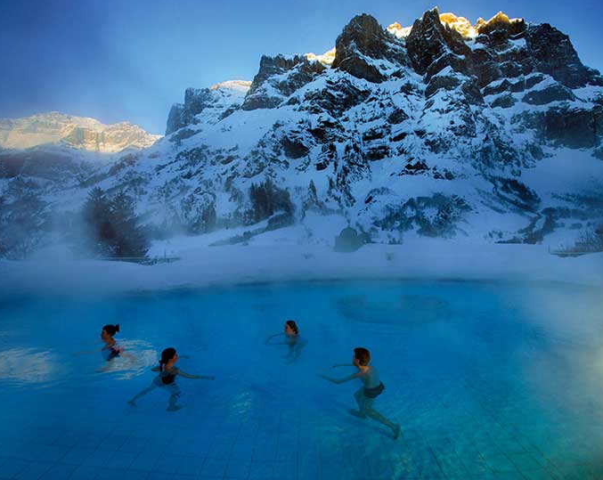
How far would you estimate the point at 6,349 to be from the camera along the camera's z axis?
6.33 metres

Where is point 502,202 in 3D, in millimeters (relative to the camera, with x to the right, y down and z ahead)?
(23618, -4379, 39831)

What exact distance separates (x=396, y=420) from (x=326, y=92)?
58.3m

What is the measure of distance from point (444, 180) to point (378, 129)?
1540cm

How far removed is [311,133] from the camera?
50.0 metres

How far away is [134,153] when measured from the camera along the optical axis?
184ft

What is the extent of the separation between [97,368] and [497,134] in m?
55.5

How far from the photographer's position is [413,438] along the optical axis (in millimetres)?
3511

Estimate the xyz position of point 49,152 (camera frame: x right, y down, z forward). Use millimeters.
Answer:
(-42340, -14649, 57475)

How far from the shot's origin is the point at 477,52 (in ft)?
225

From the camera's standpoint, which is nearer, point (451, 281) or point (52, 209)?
point (451, 281)

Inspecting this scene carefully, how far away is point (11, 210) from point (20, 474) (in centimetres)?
3548

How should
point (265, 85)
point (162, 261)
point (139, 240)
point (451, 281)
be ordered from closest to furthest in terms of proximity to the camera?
point (451, 281) < point (162, 261) < point (139, 240) < point (265, 85)

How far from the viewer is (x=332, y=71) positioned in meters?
63.3

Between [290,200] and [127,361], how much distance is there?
117 ft

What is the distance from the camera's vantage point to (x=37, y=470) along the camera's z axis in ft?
9.92

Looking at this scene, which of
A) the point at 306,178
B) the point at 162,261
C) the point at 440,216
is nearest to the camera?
the point at 162,261

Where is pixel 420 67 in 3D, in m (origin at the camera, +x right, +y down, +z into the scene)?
(23.28, -33.68, 66.39)

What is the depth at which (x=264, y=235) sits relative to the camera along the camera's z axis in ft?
107

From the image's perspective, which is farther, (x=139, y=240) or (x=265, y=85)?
(x=265, y=85)

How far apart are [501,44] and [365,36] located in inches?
1157

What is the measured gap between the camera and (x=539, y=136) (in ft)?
183

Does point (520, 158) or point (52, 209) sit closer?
point (52, 209)
